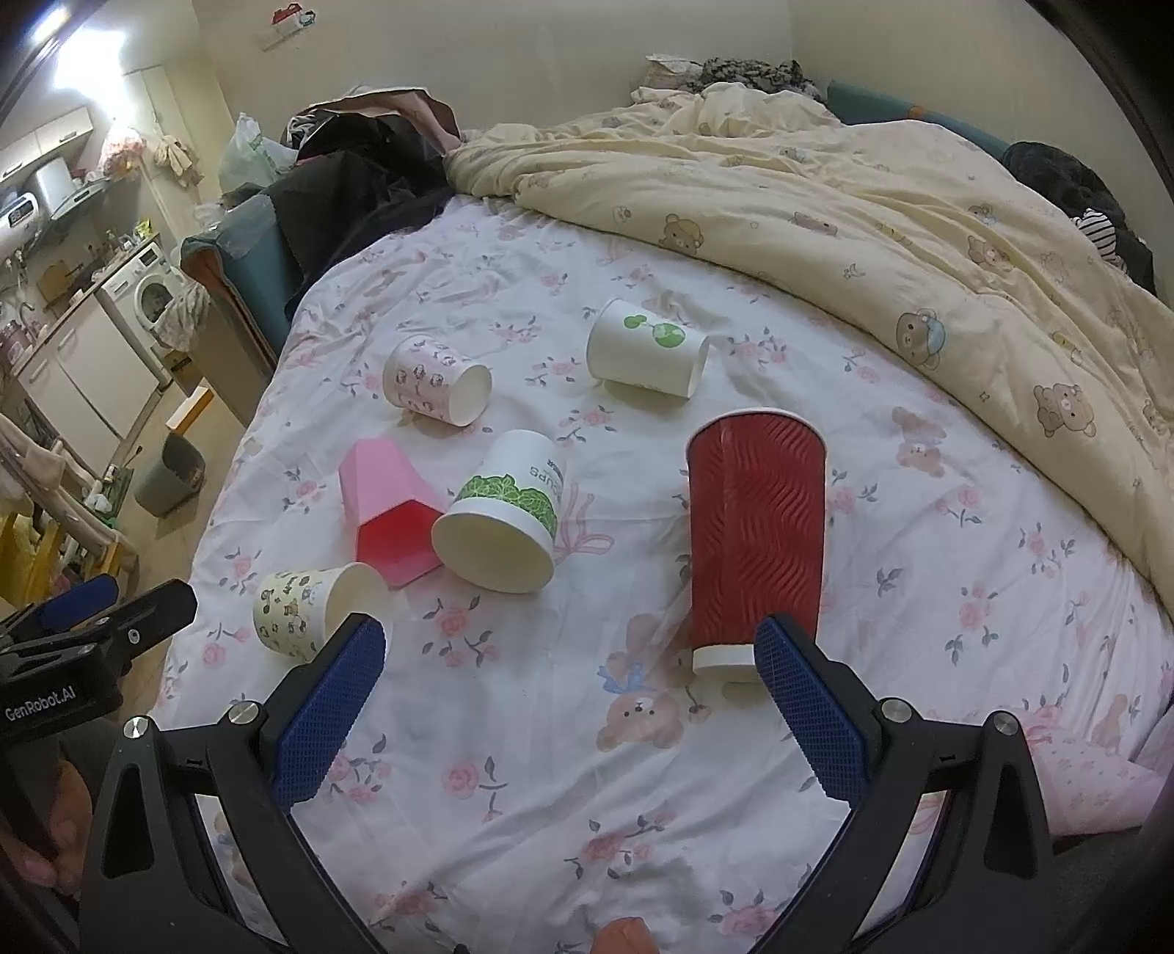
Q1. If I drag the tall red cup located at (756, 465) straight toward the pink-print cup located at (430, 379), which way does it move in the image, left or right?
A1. Left.

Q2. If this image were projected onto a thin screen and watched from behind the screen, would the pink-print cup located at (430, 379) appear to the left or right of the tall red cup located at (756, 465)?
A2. Right.

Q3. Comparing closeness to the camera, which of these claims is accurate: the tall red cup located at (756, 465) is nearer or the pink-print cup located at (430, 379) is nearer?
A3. The tall red cup is nearer.

